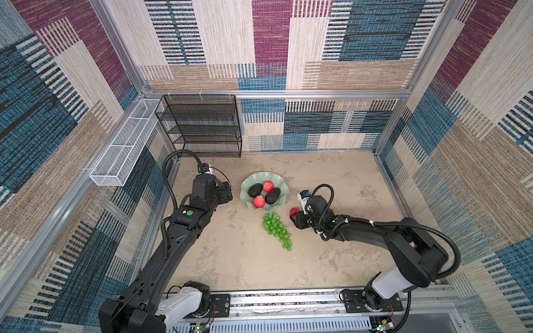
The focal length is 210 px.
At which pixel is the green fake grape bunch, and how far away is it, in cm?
(272, 223), 90.4 cm
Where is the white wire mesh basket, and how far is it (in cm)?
(113, 169), 71.2 cm
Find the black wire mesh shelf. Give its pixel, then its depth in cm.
(197, 125), 112.6 cm
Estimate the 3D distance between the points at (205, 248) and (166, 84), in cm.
73.9
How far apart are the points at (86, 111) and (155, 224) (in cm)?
56.1
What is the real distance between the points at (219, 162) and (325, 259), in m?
0.735
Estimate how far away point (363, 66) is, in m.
0.896
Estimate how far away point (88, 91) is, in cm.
66.9
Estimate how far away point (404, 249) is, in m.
0.462
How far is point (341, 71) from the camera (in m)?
0.911
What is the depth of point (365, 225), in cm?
57.5
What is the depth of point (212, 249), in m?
0.883
